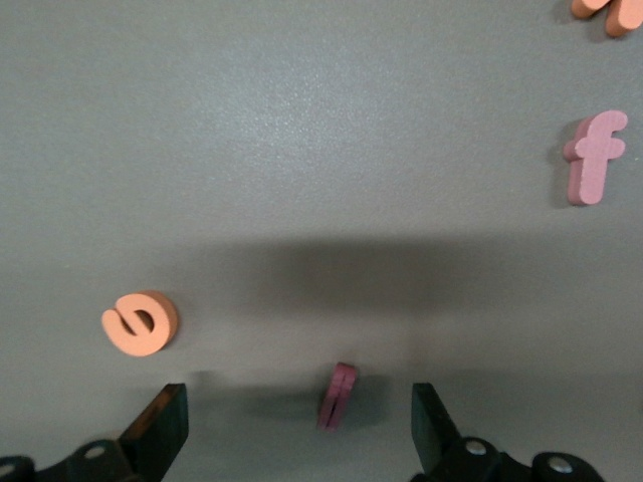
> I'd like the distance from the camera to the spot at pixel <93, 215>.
6.1 inches.
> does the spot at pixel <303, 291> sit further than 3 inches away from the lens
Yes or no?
Yes.
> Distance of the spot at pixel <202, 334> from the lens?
6.3 inches.
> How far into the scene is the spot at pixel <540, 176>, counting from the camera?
5.8 inches.
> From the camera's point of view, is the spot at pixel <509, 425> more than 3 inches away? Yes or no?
Yes.
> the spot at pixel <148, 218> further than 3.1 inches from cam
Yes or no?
Yes.
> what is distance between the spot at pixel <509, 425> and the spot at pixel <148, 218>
6.7 inches.
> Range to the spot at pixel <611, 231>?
5.9 inches.
